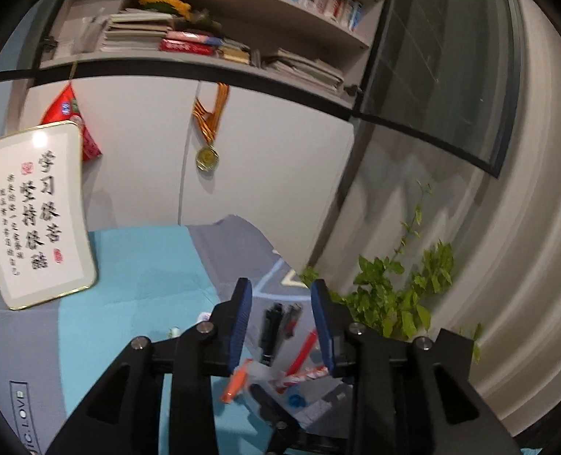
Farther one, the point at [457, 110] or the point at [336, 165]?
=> The point at [336, 165].
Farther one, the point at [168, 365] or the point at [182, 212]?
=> The point at [182, 212].
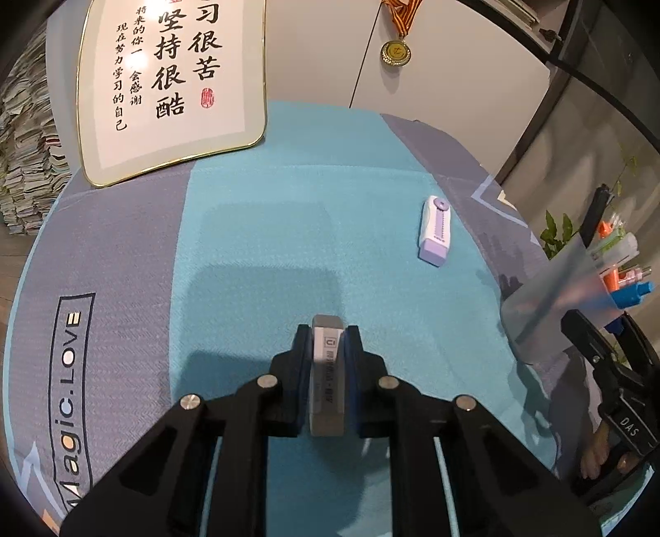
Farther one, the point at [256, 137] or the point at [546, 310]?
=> The point at [256, 137].
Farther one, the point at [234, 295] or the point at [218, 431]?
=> The point at [234, 295].
